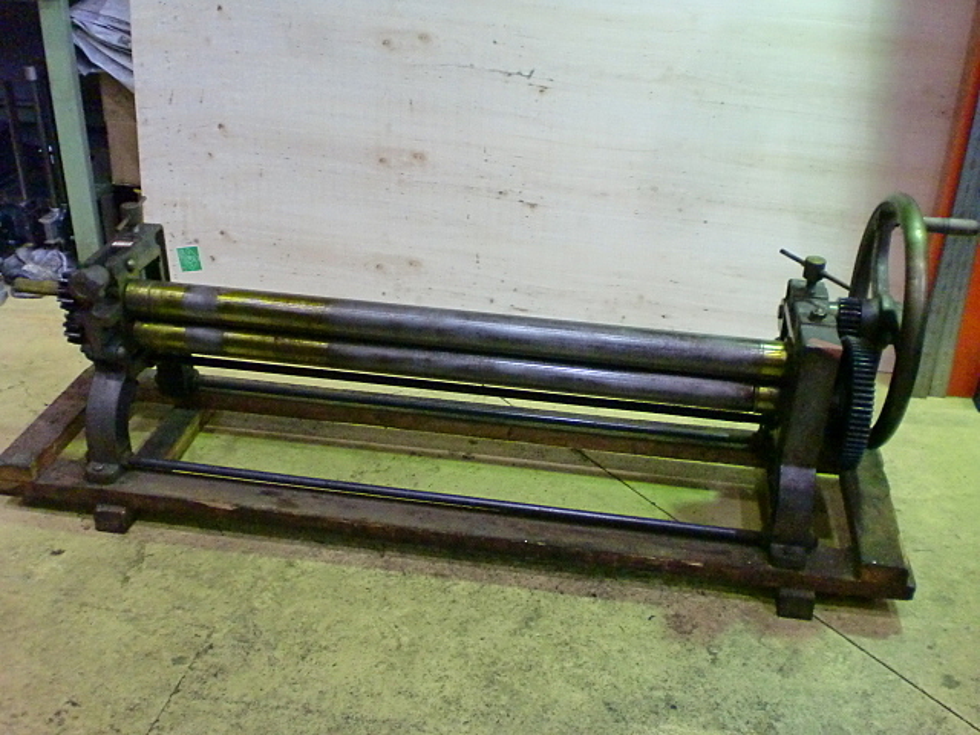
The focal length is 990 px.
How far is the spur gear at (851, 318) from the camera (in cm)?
160.2
